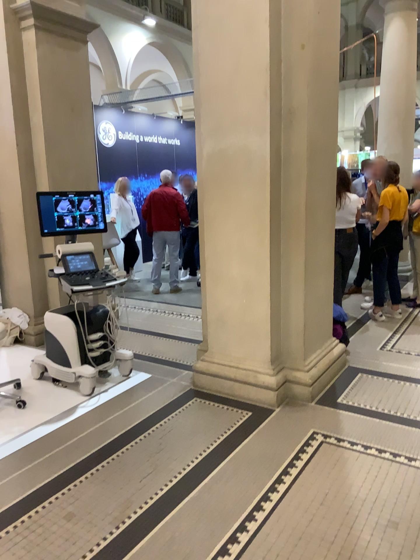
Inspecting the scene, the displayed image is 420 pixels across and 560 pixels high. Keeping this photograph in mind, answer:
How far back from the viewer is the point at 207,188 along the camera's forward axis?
334cm

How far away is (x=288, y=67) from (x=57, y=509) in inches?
115

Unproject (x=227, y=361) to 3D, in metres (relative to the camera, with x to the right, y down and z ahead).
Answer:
(0.12, 0.62, 3.48)

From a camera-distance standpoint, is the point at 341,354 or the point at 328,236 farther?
the point at 341,354

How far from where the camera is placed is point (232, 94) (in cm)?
313

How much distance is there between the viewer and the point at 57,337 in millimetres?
3586

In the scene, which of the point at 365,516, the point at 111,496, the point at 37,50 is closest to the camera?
the point at 365,516

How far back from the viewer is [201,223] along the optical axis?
3.40 meters

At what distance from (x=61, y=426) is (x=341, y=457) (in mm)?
1777

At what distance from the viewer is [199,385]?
11.8ft

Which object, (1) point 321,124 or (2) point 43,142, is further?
(2) point 43,142

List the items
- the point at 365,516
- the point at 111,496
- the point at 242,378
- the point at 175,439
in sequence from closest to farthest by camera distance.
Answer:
the point at 365,516 < the point at 111,496 < the point at 175,439 < the point at 242,378

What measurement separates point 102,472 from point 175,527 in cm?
62

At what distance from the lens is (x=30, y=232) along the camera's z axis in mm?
4457

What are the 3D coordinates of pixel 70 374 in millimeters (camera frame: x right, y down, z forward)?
(-1056, 717, 3494)

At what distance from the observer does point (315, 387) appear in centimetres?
341

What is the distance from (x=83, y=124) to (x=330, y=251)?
119 inches

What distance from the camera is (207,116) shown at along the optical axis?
3.23m

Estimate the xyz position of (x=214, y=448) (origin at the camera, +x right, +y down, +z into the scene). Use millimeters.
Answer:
(21, 1010, 2768)

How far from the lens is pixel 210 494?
2350 millimetres

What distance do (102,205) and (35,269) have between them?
1.19m

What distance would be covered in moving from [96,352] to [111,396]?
39 cm

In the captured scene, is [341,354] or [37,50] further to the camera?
[37,50]
